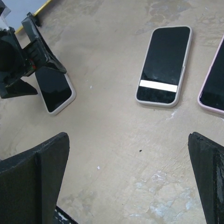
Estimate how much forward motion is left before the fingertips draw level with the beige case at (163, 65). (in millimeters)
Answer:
Roughly 201 mm.
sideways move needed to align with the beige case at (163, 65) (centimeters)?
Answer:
5.8 cm to the right.
